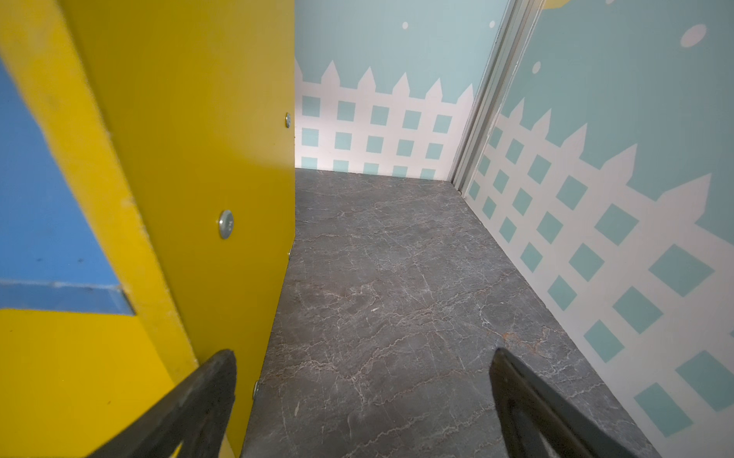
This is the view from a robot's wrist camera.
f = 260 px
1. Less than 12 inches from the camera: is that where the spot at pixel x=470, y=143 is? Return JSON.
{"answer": false}
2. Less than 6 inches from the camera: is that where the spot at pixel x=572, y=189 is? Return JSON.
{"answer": false}
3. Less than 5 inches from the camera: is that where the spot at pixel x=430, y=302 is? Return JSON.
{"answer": false}
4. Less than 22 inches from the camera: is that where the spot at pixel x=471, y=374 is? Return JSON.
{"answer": true}
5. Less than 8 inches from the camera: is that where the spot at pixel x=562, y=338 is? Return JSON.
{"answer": false}
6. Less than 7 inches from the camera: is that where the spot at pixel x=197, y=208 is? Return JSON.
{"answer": true}
